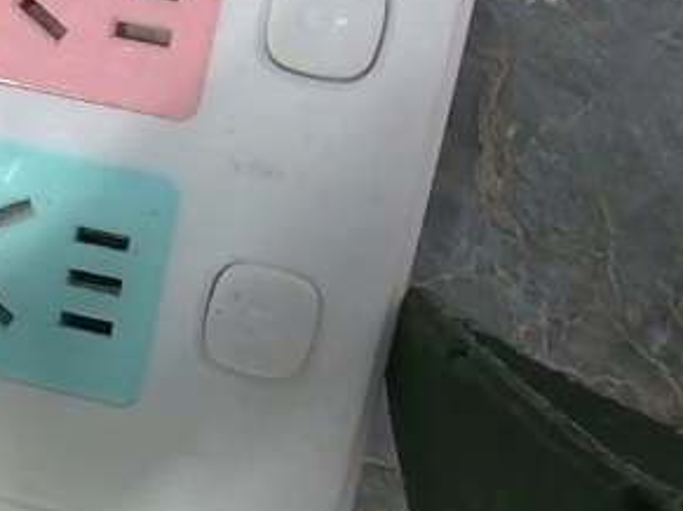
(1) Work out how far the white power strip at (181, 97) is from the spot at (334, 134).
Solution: Roughly 0.021 m in a straight line.
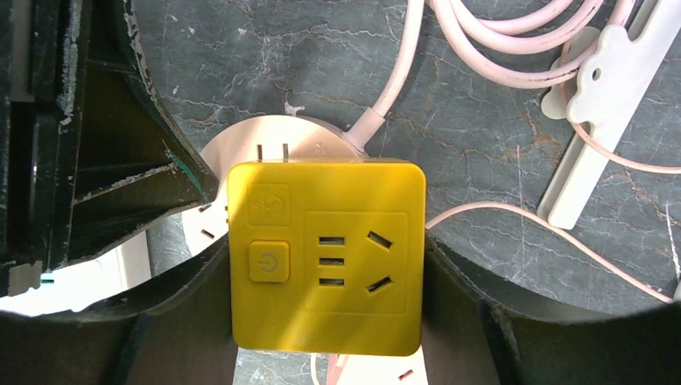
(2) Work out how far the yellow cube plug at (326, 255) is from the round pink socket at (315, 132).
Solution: Roughly 0.077 m in a straight line.
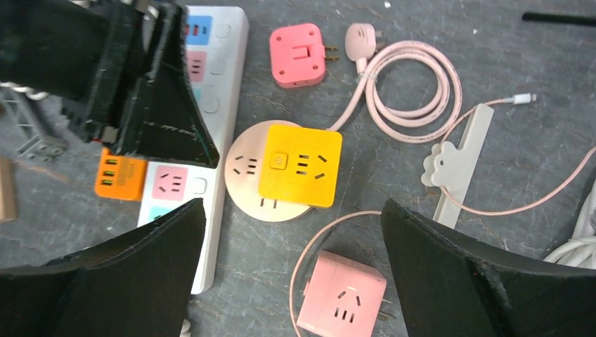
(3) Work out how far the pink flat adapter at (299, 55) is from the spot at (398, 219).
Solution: Roughly 0.249 m in a straight line.
